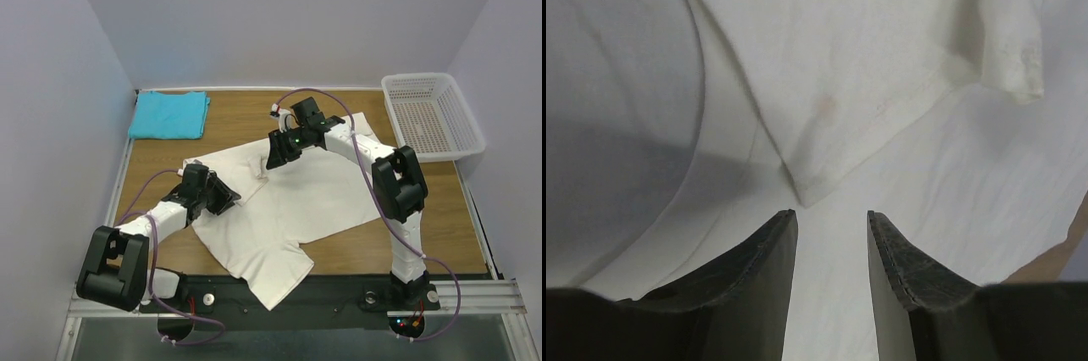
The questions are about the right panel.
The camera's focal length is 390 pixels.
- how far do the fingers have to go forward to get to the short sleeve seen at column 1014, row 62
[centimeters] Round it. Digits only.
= 6
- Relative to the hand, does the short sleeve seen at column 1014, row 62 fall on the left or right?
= right
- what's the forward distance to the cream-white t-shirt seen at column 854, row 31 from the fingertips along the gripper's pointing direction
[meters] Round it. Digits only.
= 0.06
